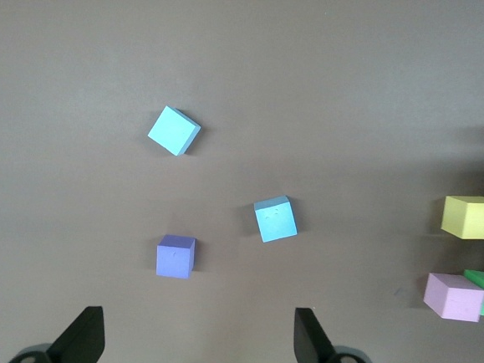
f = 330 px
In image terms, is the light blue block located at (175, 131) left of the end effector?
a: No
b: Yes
b
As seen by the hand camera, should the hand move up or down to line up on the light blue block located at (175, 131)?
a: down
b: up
b
